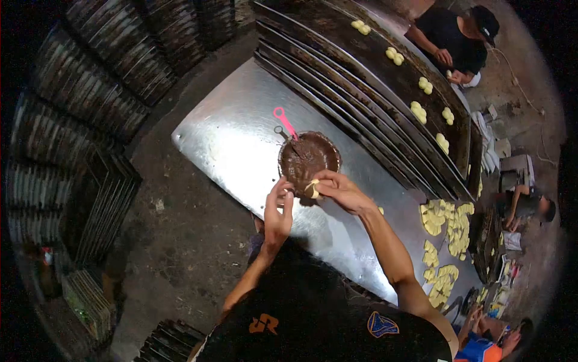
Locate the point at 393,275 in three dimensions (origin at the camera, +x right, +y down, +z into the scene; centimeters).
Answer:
(24.8, 21.8, 35.8)

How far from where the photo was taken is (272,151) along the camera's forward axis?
1.849 ft

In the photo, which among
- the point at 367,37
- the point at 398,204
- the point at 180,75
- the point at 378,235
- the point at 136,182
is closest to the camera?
the point at 378,235

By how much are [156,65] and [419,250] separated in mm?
2177

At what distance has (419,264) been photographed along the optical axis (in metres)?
0.62

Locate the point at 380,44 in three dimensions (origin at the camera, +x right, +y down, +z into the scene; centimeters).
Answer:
(32.6, -50.7, 46.3)

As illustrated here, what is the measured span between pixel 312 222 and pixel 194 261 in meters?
1.18

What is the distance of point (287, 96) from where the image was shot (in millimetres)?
592

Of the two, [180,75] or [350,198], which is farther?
[180,75]

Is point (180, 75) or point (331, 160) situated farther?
point (180, 75)

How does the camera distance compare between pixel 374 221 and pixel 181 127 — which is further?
pixel 181 127

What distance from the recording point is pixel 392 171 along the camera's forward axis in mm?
613

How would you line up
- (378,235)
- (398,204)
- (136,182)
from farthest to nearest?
(136,182) > (398,204) > (378,235)

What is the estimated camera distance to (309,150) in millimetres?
545

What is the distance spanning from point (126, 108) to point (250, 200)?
1416mm

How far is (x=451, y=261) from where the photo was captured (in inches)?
25.38

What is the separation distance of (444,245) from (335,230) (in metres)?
0.65

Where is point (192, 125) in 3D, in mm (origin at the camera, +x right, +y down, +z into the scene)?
(-326, -200, 537)

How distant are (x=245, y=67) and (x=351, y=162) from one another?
0.52 m

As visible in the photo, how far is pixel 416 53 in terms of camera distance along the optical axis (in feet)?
1.45

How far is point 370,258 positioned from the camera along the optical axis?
1.900ft

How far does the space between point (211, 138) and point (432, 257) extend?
40.97 inches

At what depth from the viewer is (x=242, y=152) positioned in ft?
1.79
